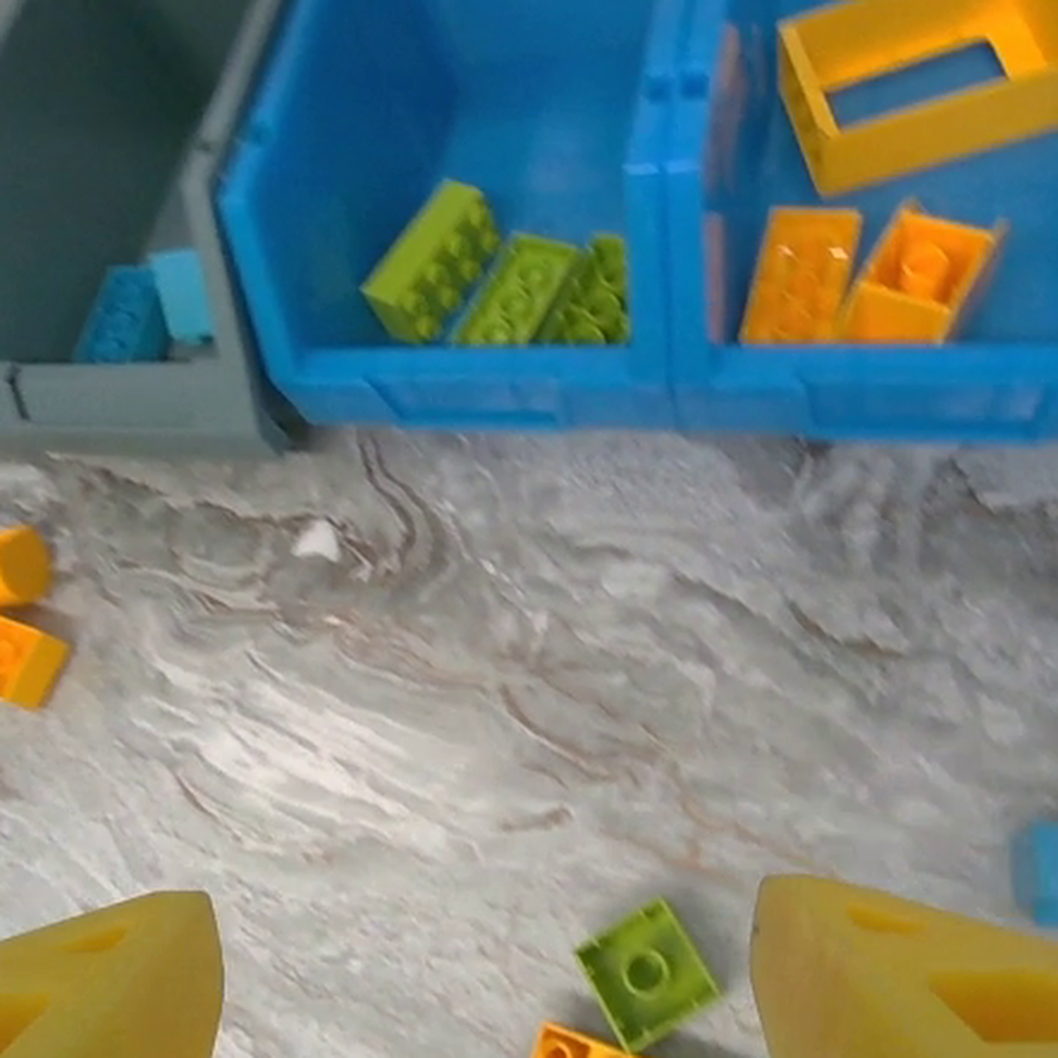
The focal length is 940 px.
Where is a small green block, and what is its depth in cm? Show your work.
Position in the image: (648, 973)
Edges: (599, 1004), (694, 948)
Span in the image = sqrt((694 - 599)^2 + (1004 - 948)^2) = 110 px
Physical span: about 3.2 cm
Depth = focal length * physical span / span in the image = 940 * 3.2 / 110 = 27.3 cm
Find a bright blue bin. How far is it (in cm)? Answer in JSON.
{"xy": [536, 101], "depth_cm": 44.2}
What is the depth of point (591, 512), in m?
0.354
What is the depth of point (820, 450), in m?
0.335
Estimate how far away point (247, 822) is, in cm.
34.8
